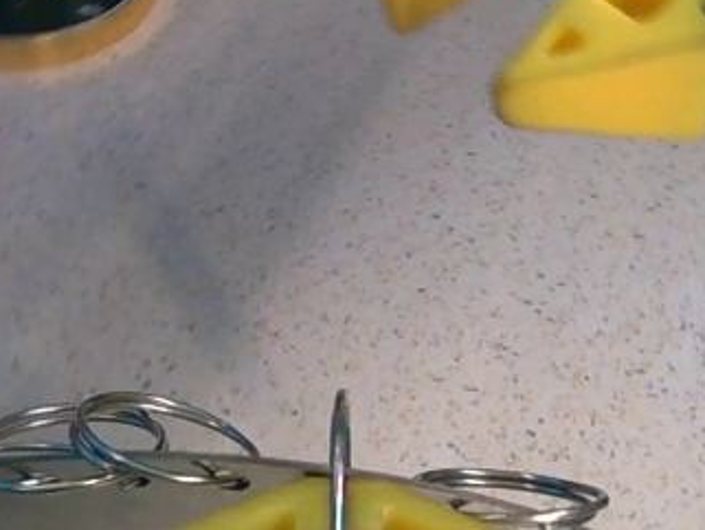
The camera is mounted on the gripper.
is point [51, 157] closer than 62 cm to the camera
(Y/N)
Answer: Y
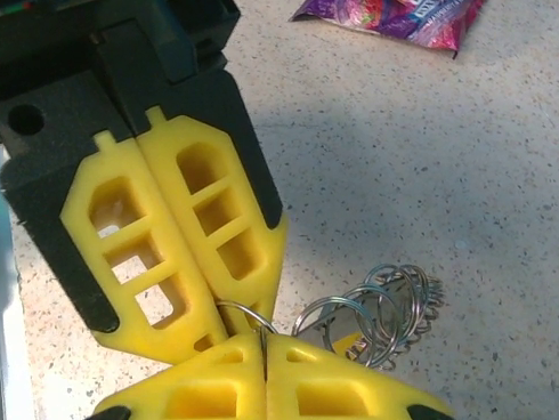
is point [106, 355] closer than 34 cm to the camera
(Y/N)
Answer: Y
